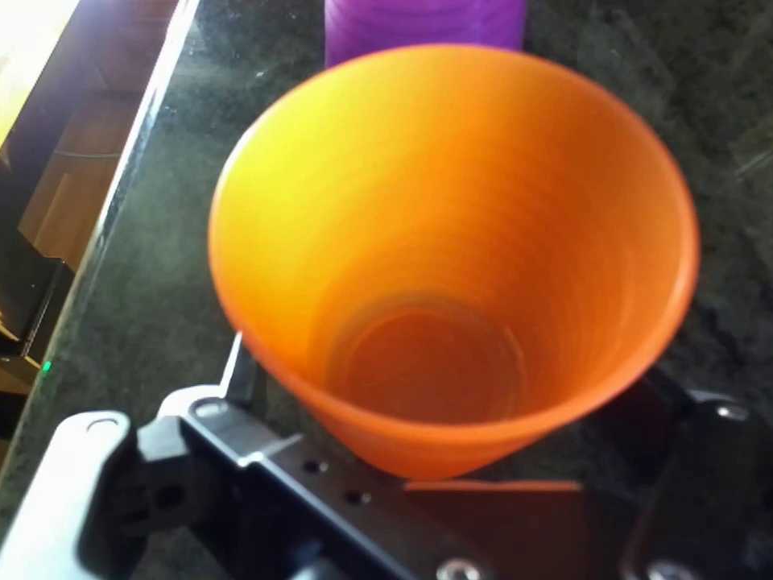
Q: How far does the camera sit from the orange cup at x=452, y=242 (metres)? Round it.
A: 0.16
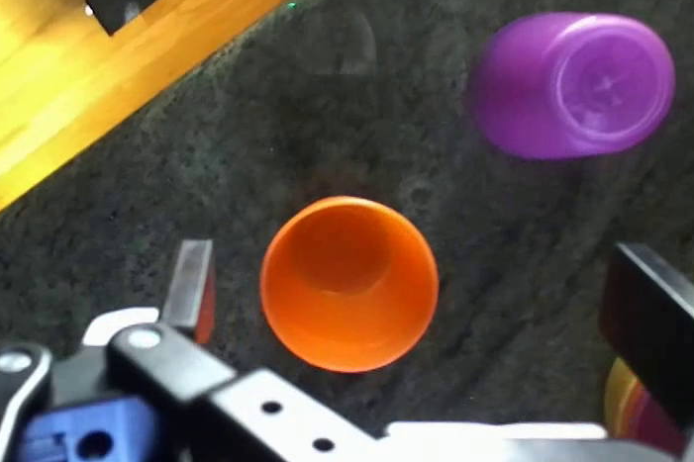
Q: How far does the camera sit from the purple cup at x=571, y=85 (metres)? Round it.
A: 0.30
